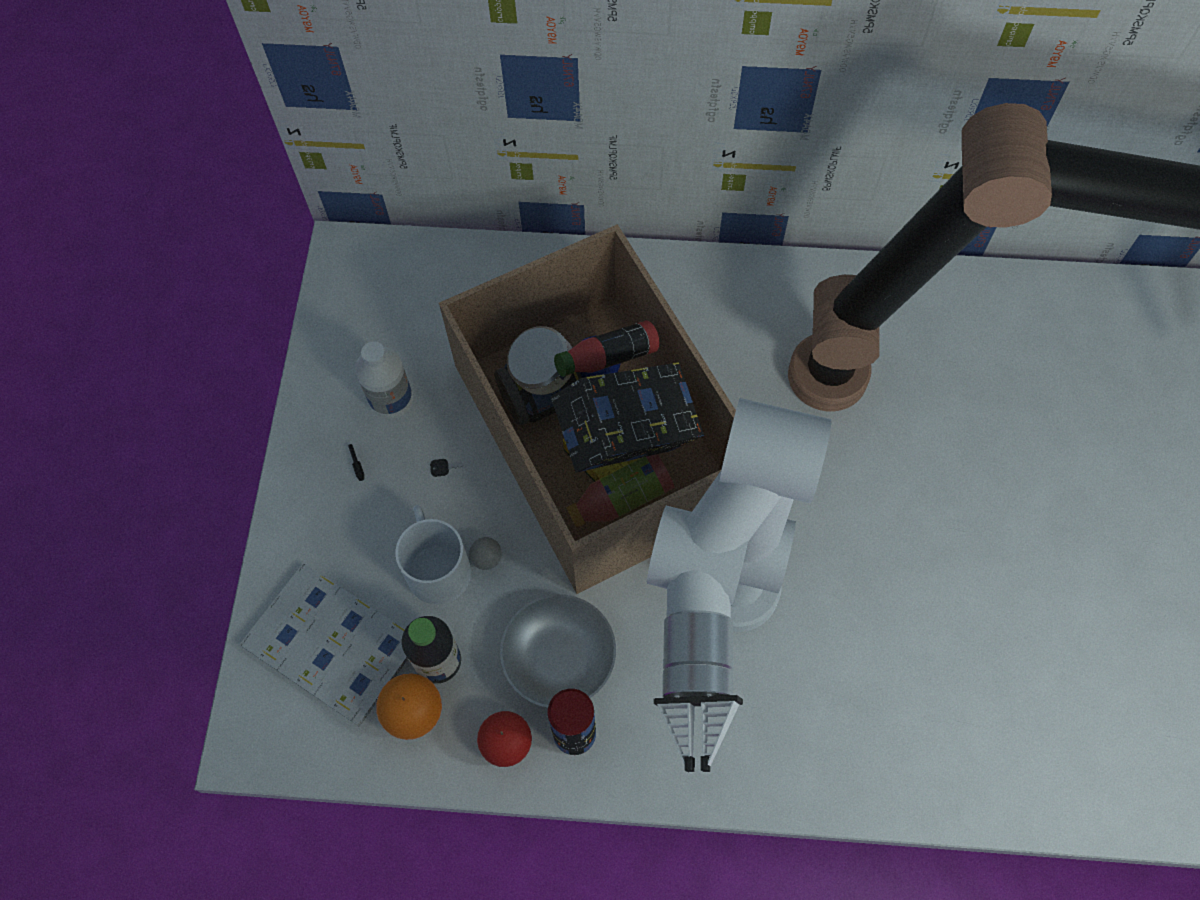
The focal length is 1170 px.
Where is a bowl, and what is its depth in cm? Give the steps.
Pixel: (557, 648)
Opposite edges: (501, 660), (614, 637)
Span in the image = √((614 − 501)² + (660 − 637)²) = 115 px
Physical span ≈ 14.4 cm
Distance = focal length × physical span ÷ span in the image = 1170 × 14.4 ÷ 115 = 146.5 cm
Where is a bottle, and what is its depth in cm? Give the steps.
Pixel: (431, 649)
Opposite edges: (410, 660), (453, 639)
Span in the image = √((453 − 410)² + (660 − 639)²) = 48 px
Physical span ≈ 5.6 cm
Distance = focal length × physical span ÷ span in the image = 1170 × 5.6 ÷ 48 = 136.5 cm
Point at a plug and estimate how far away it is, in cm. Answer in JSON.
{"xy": [356, 464], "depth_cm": 158.4}
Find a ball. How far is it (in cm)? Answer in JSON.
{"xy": [485, 553], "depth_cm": 149.7}
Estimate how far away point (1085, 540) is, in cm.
153.7
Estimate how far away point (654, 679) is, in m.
1.468
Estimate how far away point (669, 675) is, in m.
1.181
